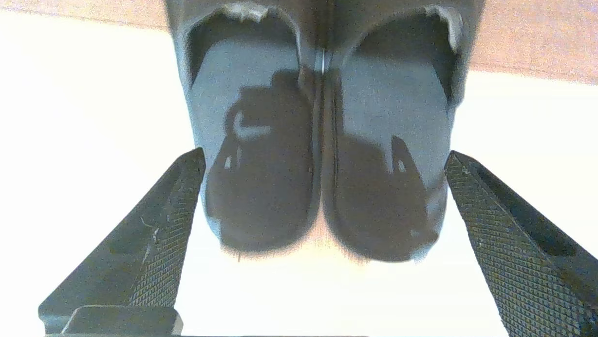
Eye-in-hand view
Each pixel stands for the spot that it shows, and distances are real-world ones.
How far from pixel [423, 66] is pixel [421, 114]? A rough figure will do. 3 centimetres
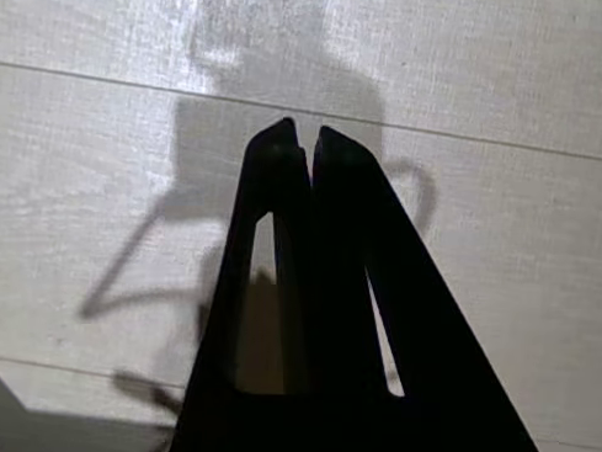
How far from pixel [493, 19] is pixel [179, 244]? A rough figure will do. 25 centimetres
